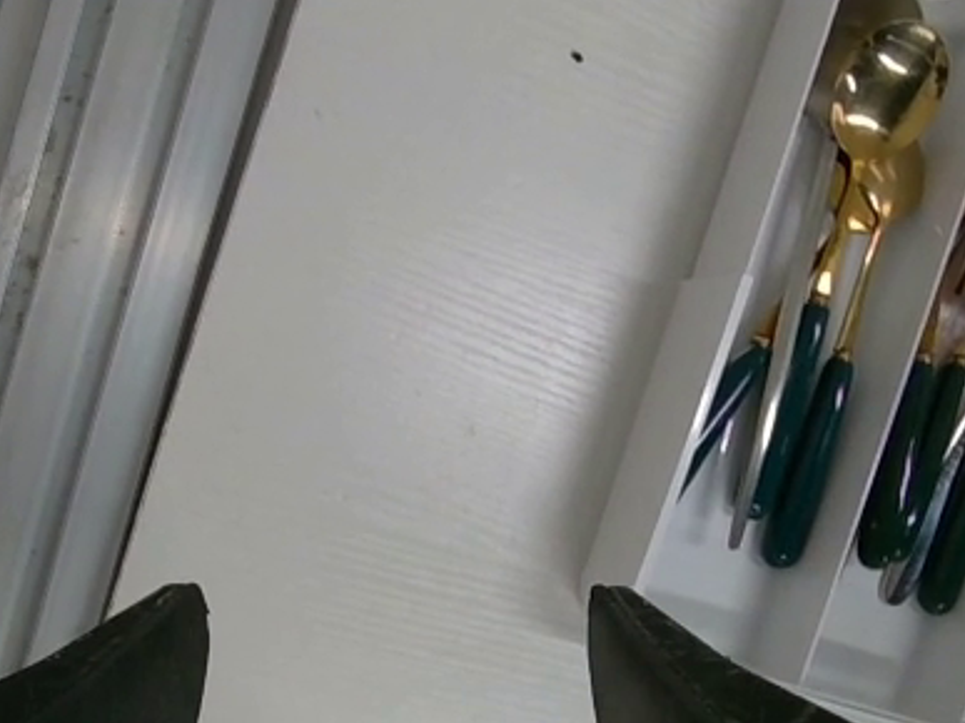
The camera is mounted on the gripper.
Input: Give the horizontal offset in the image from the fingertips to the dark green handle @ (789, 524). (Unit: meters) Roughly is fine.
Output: 0.14 m to the right
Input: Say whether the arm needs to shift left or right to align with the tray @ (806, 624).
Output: right
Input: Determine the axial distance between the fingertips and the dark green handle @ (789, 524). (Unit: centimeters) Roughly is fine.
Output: 15 cm
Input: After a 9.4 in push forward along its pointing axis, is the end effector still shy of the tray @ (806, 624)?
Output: no
